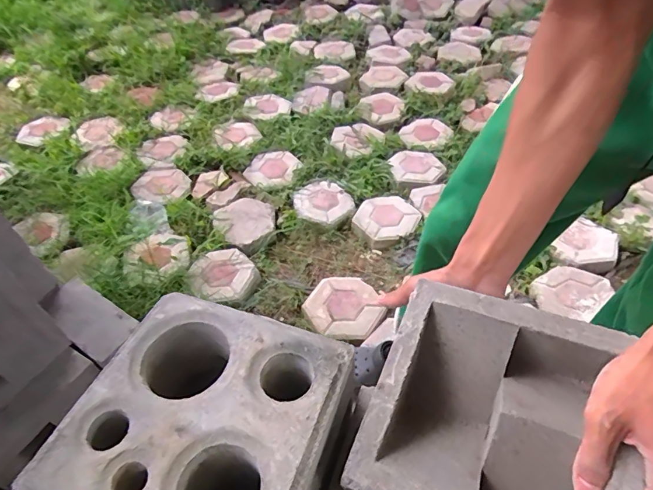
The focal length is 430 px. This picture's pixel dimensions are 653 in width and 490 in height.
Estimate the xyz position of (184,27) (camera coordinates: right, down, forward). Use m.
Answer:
(-0.730, -1.115, 2.249)

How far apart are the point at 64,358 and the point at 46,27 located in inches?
78.38

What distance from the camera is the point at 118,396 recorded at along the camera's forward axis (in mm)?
348

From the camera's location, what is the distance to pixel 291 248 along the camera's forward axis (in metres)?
1.326

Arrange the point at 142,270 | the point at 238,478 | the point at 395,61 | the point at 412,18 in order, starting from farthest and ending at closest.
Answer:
the point at 412,18, the point at 395,61, the point at 142,270, the point at 238,478

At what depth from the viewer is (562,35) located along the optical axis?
0.351m

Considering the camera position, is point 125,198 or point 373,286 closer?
point 373,286

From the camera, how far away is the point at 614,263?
3.991ft

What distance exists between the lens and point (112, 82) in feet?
5.914

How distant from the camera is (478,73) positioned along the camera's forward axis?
76.46 inches

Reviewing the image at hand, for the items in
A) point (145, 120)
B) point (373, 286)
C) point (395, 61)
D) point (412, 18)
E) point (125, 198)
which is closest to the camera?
point (373, 286)

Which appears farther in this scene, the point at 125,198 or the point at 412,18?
the point at 412,18

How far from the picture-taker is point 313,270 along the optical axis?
4.253ft

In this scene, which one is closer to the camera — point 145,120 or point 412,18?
point 145,120

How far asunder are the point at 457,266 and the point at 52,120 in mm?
1826

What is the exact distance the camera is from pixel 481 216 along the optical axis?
429 millimetres

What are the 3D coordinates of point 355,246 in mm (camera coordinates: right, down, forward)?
(88, 4, 1332)

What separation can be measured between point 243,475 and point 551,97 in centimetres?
42.9

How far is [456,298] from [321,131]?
54.80 inches

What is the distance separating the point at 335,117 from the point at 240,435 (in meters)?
1.589

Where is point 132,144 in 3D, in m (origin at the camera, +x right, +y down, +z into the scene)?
(-0.702, -0.363, 1.568)

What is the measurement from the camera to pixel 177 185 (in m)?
1.488

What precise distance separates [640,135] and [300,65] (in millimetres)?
1783
